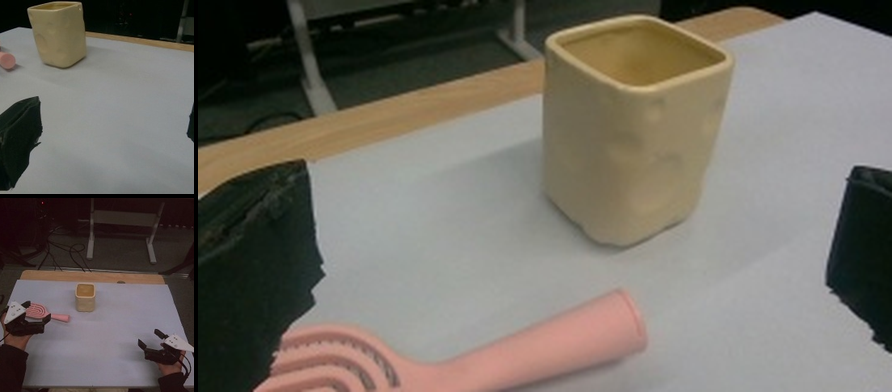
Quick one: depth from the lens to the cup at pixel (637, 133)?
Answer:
26.1 cm.
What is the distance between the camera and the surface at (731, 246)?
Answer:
32.6 cm.
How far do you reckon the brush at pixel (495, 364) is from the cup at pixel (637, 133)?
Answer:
12.8 cm.
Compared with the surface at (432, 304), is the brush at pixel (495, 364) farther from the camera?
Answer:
No.
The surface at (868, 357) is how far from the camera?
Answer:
27.0 cm.
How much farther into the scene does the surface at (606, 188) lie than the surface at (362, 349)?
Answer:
5.5 cm.
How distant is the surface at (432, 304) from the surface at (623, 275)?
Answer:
10.8 cm.
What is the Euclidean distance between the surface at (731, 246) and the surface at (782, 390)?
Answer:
9.4 cm.
